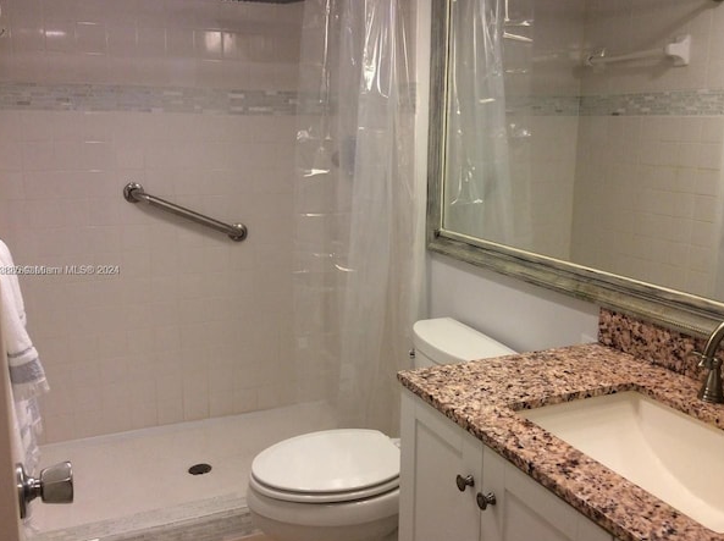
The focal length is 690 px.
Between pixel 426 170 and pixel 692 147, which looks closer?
pixel 692 147

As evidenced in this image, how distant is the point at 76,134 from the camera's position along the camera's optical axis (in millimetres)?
2564

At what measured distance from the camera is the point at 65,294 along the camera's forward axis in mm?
2663

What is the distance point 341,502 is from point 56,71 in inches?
72.3

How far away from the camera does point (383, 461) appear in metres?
1.87

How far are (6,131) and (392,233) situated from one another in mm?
1441

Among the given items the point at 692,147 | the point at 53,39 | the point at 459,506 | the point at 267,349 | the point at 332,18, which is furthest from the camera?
the point at 267,349

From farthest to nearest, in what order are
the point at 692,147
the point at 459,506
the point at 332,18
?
1. the point at 332,18
2. the point at 692,147
3. the point at 459,506

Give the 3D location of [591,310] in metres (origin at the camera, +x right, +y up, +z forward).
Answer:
(0.54, -0.09, 1.62)

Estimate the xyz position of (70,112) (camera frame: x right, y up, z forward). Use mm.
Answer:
(-1071, 578, 2541)

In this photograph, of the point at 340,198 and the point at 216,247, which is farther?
the point at 216,247

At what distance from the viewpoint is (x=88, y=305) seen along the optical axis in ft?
8.87

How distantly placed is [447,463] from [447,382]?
0.16 m

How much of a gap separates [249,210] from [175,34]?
2.41 ft

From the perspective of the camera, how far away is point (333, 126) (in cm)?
212

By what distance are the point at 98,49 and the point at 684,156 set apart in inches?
79.8

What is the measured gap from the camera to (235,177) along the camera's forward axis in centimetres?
282

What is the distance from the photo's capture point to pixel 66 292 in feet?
8.74

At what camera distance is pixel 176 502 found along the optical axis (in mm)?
2334

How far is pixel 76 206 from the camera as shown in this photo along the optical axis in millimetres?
2613

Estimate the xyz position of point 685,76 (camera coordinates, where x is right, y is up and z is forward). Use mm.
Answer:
(761, 457, 1635)

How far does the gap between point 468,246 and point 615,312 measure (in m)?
0.63
